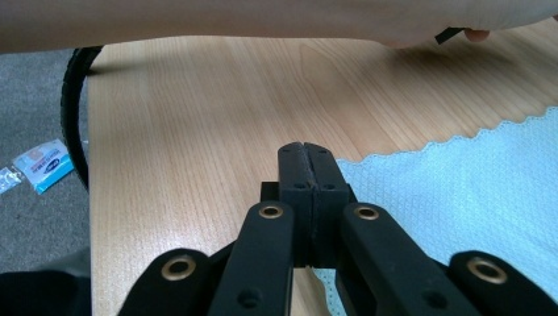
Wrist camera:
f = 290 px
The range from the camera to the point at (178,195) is 13.3 cm.
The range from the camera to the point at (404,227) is 12.3 cm.
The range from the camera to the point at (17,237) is 77.4 cm.
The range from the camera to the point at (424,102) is 16.4 cm.
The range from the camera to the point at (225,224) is 12.5 cm.
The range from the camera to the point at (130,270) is 11.5 cm.
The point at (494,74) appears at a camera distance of 17.6 cm.
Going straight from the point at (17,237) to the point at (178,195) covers 94.3 cm.
